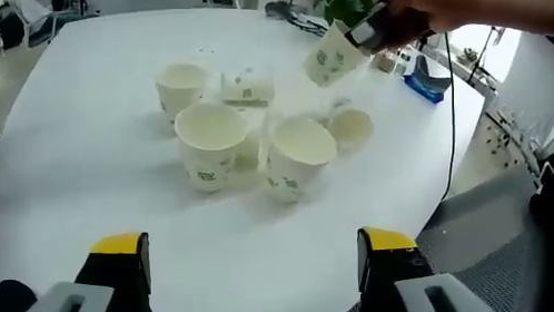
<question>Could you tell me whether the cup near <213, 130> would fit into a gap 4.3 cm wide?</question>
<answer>no</answer>
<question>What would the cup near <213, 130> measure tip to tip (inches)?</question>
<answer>about 4 in</answer>
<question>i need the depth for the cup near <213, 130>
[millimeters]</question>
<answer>about 241 mm</answer>
